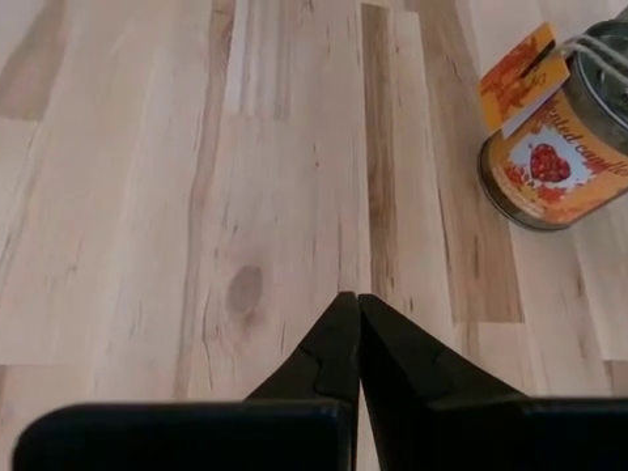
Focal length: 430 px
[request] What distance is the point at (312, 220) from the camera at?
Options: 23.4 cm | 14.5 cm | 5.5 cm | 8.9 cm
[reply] 23.4 cm
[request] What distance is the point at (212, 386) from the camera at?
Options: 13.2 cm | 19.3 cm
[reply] 19.3 cm
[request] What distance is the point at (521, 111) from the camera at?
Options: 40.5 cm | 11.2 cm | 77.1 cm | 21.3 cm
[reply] 21.3 cm
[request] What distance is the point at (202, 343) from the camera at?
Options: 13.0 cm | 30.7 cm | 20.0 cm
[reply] 20.0 cm
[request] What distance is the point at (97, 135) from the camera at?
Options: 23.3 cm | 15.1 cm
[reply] 23.3 cm
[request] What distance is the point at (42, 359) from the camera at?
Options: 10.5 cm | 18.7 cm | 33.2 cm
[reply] 18.7 cm
